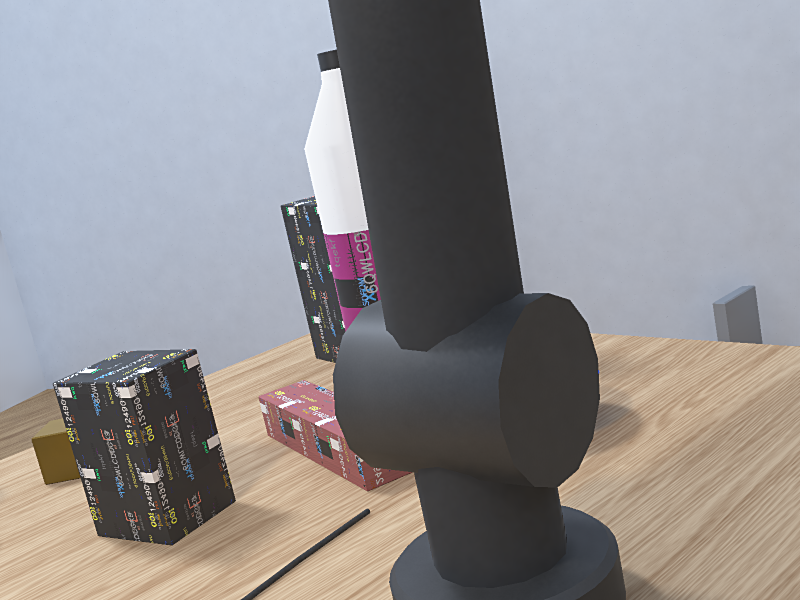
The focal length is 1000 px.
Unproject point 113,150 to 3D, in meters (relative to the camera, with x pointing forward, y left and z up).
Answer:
(4.460, 1.281, 0.668)

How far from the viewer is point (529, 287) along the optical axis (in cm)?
379.7

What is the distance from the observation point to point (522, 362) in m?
0.442

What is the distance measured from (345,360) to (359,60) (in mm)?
144

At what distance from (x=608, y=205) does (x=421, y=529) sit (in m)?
3.069

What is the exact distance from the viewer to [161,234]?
176.44 inches

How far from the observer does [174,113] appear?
4262 mm

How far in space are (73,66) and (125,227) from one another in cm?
74.2

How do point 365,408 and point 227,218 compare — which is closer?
point 365,408

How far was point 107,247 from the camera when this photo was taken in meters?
4.640

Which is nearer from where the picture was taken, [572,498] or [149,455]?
[572,498]

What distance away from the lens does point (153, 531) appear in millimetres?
695

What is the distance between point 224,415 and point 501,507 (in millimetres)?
535

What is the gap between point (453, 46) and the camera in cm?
43.5

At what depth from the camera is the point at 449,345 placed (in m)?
0.451

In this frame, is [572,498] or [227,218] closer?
[572,498]

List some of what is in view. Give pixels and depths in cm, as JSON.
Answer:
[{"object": "box", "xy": [146, 444], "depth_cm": 67.5}]

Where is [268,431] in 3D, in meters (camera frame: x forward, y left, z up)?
(0.868, 0.114, -0.114)
